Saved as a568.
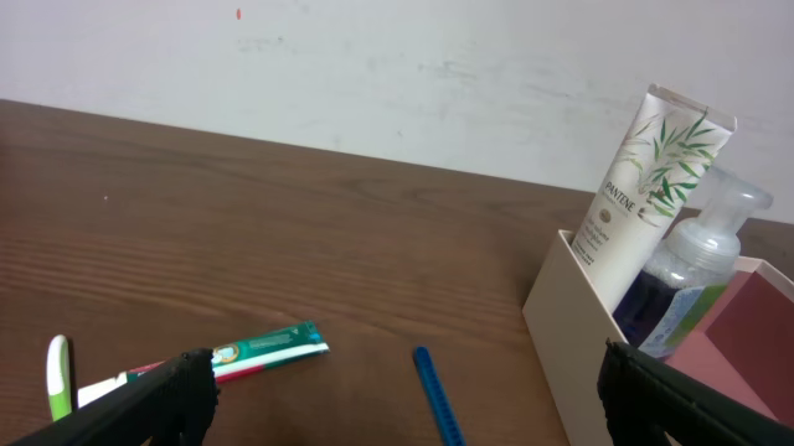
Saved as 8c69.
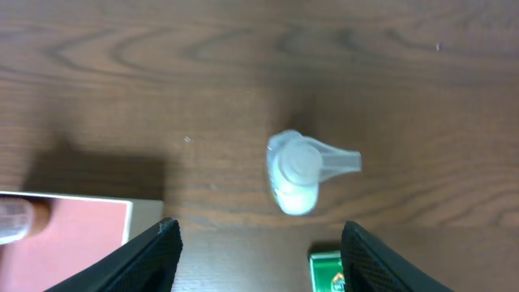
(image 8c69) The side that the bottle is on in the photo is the left.
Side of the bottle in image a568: right.
